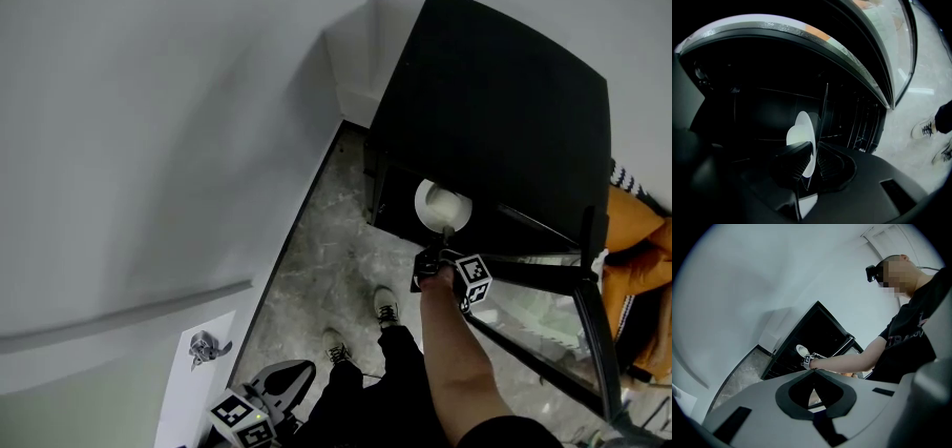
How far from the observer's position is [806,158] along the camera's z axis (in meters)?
0.087

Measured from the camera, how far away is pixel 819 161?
0.280 ft

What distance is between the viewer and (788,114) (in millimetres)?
298

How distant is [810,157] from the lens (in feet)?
0.317

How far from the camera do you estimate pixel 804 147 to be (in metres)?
0.079

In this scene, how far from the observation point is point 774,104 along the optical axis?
267 mm

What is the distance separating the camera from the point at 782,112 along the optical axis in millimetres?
285
